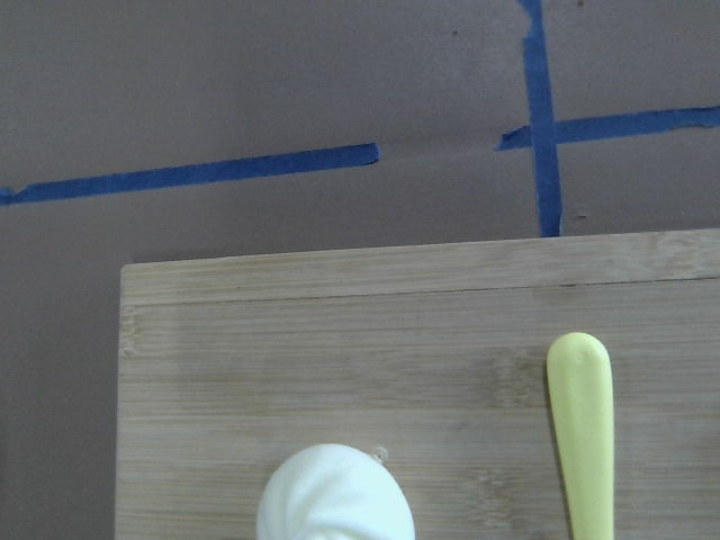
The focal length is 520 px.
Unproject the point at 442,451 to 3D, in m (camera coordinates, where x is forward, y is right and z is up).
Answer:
(0.203, 0.032, -0.071)

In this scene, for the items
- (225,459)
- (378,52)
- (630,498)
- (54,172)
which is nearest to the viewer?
(630,498)

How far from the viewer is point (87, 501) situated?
0.788ft

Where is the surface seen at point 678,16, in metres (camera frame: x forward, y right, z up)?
(0.217, 0.133, 0.106)

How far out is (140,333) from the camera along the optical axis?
0.234m

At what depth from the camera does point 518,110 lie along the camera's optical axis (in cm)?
22.5

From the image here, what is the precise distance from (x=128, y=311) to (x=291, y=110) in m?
0.119

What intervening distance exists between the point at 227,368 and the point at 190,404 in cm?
2.3

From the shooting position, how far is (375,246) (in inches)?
9.03

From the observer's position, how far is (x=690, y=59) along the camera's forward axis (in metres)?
0.214

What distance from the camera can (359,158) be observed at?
23.6 centimetres

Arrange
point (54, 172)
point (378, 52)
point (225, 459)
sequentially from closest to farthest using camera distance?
point (225, 459) → point (378, 52) → point (54, 172)

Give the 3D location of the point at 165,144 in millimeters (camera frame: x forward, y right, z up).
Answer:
(255, -96, 61)

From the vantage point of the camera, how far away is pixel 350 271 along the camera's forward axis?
0.220 metres

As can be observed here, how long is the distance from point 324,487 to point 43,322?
169 mm

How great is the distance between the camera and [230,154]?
9.76 inches

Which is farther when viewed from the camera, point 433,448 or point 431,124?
point 431,124

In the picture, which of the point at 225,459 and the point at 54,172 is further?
the point at 54,172

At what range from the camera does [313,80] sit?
0.802 feet

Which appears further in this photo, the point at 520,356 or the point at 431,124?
the point at 431,124

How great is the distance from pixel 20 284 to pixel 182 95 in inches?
4.93

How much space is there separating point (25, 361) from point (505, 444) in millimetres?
229

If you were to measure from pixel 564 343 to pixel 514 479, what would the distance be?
0.055 metres
